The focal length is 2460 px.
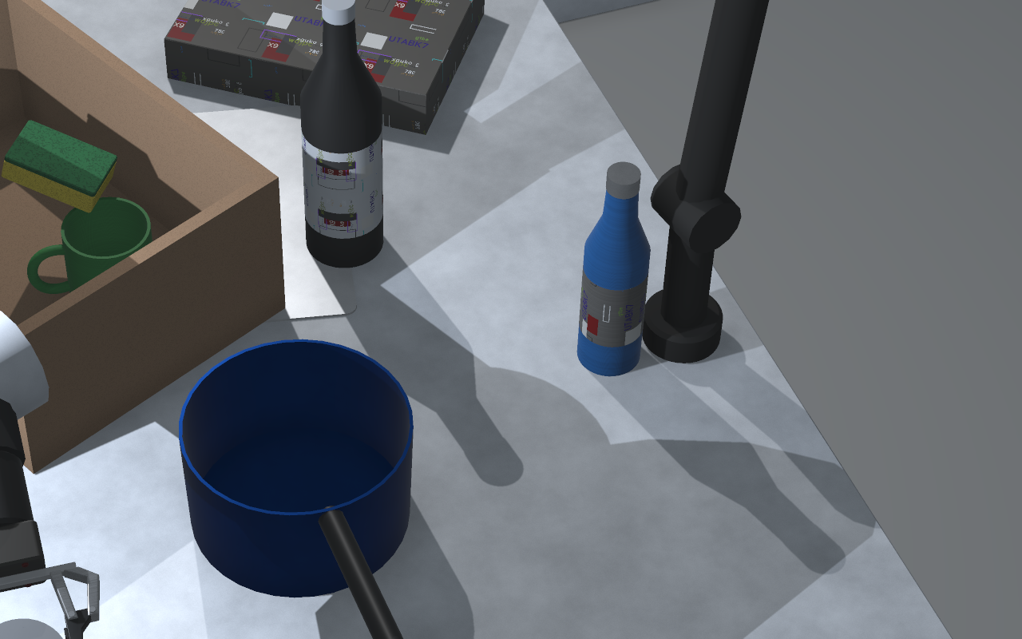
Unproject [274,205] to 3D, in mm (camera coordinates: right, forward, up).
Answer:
(-216, 2245, 104)

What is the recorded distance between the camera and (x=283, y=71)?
2.52 metres

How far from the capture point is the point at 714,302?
2.33 meters

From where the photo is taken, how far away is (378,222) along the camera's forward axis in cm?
237.2

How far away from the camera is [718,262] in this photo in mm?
3612

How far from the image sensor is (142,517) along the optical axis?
2.17m

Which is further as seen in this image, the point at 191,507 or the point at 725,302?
the point at 725,302

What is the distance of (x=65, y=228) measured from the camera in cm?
229.8

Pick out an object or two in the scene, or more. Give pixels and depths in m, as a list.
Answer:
- pot (300,459): 2.216 m
- sponge (59,166): 2.293 m

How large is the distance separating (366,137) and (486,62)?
1.202ft

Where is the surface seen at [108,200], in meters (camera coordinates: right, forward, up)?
(-0.379, 2.320, 0.112)

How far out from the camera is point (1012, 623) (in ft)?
10.39

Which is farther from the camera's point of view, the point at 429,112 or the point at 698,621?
the point at 429,112

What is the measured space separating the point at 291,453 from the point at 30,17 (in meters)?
0.53

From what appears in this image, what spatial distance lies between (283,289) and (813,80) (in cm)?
175.5

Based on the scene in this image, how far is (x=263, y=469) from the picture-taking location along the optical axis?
2.21m

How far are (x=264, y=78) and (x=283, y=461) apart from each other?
0.50 meters
